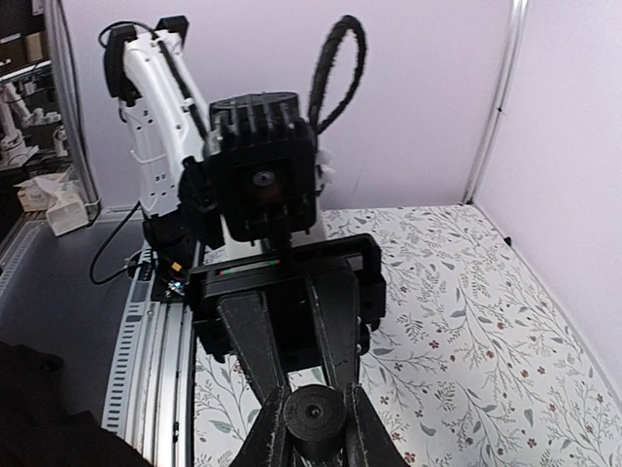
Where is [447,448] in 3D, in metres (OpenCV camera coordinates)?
(0.184, 0.294, 0.359)

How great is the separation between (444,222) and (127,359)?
0.738 metres

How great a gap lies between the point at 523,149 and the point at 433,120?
236 millimetres

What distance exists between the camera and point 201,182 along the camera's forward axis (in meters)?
0.258

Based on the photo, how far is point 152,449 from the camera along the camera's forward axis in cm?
33.3

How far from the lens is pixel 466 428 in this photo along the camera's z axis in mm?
379

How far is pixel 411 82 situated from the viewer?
679mm

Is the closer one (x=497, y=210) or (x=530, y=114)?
(x=530, y=114)

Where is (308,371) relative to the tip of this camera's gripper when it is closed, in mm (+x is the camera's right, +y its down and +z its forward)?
(-7, 148, 355)

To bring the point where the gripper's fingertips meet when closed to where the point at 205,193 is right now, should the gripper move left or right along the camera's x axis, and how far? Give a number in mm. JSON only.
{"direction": "left", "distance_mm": 87}

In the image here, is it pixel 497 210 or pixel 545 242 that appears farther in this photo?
pixel 497 210

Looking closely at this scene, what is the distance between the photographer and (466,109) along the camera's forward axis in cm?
73.8

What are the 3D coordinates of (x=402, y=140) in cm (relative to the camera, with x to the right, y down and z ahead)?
(22.2, -22.3, 77.0)

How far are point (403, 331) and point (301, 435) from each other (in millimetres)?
494

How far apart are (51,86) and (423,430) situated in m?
1.059

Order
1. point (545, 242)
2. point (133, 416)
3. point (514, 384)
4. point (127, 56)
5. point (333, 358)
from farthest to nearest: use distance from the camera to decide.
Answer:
point (545, 242) → point (514, 384) → point (133, 416) → point (127, 56) → point (333, 358)

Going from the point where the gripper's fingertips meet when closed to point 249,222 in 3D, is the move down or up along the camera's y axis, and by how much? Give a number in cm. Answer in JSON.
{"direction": "up", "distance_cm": 5.6}

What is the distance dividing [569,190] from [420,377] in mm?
496

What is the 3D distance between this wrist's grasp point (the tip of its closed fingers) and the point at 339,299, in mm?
48

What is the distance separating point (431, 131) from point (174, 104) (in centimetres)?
66.3

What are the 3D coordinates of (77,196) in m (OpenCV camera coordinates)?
(-0.563, -0.085, 0.653)

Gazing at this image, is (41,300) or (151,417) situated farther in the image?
(41,300)

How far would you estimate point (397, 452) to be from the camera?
0.058m

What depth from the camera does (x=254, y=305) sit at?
0.435ft

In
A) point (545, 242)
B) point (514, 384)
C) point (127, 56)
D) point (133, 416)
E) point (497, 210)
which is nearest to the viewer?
point (127, 56)

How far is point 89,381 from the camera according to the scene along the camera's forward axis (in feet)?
1.279

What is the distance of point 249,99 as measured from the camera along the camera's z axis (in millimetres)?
101
